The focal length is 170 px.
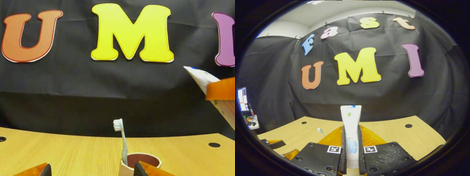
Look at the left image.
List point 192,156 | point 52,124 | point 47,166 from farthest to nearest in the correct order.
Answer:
point 52,124 → point 192,156 → point 47,166

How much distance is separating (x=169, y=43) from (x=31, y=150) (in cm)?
69.0

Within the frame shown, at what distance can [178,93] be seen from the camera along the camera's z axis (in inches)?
25.65

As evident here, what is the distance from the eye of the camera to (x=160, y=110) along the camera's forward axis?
0.653 meters

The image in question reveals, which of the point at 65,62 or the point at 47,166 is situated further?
the point at 65,62

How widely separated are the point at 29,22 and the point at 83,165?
2.260ft

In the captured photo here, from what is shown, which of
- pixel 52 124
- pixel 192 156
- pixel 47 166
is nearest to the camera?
pixel 47 166

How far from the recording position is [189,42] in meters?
0.665

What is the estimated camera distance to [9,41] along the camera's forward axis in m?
0.594

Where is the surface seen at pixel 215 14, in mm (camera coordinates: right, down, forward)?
(508, -424, 650)

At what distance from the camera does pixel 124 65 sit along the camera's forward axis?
638 mm

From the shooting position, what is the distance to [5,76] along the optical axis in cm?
58.5

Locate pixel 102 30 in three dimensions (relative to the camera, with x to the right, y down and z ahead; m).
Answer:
(-0.056, -0.267, 0.636)

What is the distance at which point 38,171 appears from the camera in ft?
0.370

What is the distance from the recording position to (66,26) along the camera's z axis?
635mm

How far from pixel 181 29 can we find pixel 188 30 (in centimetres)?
3.8

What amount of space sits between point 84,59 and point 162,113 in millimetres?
403

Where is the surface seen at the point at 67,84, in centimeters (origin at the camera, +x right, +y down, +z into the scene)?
(-19.1, -1.7, 61.3)

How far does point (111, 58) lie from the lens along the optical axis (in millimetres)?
632

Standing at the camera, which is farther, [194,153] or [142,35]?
[142,35]

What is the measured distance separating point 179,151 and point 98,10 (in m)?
0.695

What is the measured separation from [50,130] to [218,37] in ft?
2.969

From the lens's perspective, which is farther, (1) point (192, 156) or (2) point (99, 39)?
(2) point (99, 39)
